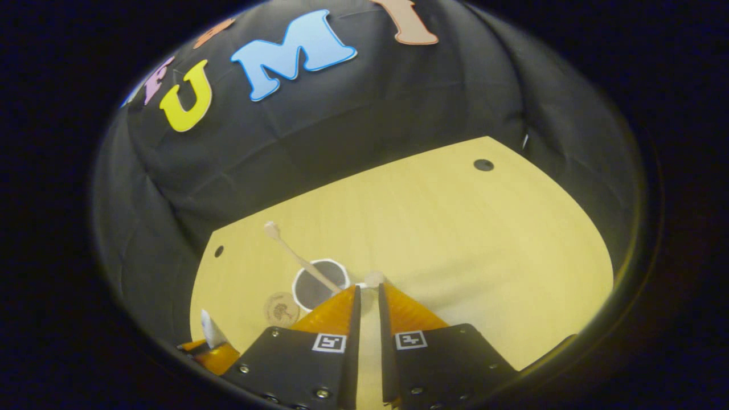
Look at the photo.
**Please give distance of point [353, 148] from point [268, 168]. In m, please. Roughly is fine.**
0.30

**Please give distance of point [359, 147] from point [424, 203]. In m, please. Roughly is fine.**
0.30

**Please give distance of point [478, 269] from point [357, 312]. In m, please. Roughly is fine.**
0.22

